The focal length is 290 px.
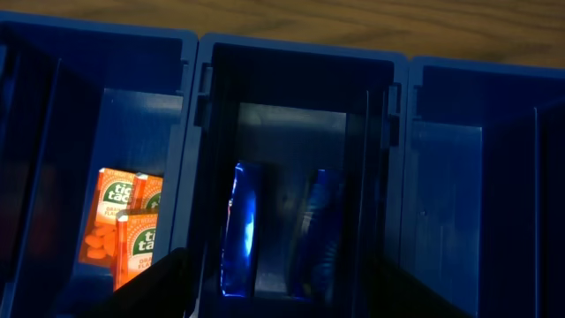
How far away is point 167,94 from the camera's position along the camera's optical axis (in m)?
0.211

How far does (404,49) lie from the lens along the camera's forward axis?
22.7 centimetres

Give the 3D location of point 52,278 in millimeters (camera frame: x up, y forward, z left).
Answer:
(-70, 171, 136)

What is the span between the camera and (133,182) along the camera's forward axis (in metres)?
0.184

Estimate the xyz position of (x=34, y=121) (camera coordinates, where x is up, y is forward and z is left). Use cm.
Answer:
(2.1, 15.2, 13.0)

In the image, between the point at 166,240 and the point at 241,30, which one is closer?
the point at 166,240

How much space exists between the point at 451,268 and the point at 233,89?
195 millimetres

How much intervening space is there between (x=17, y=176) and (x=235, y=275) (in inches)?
4.77

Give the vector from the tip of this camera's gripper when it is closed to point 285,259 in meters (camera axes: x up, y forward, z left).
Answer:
(-0.038, 0.103, -0.003)

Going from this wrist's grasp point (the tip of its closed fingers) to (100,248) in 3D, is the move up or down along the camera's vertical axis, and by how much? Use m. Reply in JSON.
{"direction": "down", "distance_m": 0.025}

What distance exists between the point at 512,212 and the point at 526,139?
46 mm

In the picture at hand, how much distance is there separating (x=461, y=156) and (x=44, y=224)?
274 mm

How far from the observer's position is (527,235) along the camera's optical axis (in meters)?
0.166

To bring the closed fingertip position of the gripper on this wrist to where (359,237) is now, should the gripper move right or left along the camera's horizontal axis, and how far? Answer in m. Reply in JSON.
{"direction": "right", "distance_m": 0.043}

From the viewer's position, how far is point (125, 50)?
0.155 metres

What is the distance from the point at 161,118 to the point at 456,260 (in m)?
0.234

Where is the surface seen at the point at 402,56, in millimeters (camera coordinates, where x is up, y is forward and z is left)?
(51, 140, -59)

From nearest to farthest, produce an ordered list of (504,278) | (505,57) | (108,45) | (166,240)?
(166,240) → (108,45) → (504,278) → (505,57)

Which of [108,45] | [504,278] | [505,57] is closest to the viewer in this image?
[108,45]

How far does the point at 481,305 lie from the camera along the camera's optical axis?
0.641ft

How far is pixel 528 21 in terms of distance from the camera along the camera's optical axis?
231 mm

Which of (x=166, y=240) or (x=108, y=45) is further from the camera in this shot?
(x=108, y=45)

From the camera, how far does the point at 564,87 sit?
146 mm

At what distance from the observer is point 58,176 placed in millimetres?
168

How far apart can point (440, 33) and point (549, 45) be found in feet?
0.285

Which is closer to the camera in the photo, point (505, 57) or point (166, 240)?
point (166, 240)

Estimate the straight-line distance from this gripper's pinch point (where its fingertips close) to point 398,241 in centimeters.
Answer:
6.0
